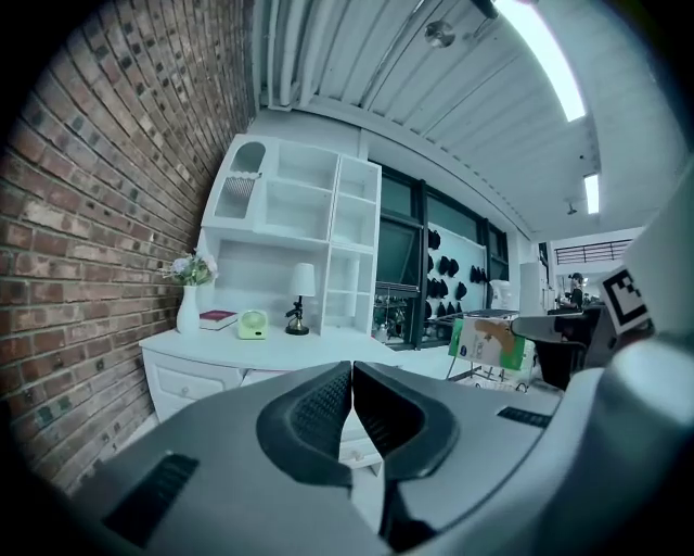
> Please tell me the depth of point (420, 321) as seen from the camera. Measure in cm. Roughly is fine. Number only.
176
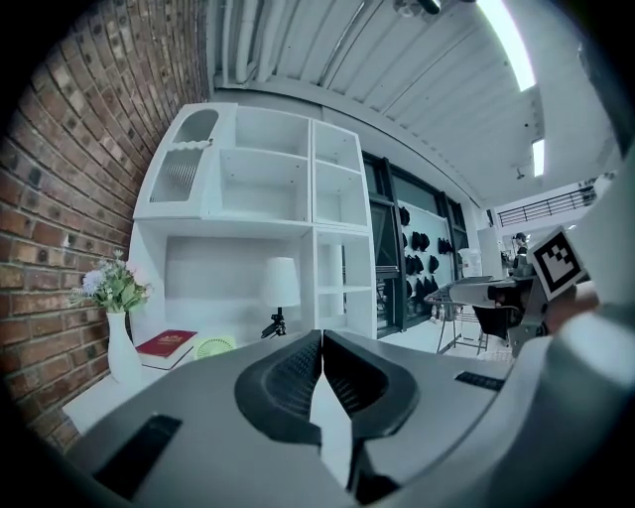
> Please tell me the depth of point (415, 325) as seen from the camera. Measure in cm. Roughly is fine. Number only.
155
